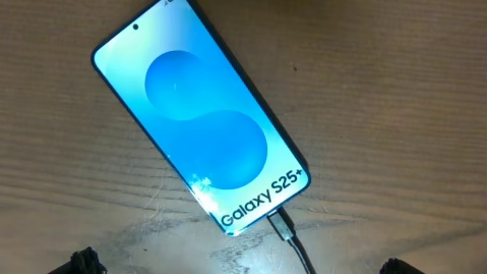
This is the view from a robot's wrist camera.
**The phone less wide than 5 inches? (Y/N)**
Y

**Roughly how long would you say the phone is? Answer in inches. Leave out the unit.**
6.1

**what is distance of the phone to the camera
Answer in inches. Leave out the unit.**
8.3

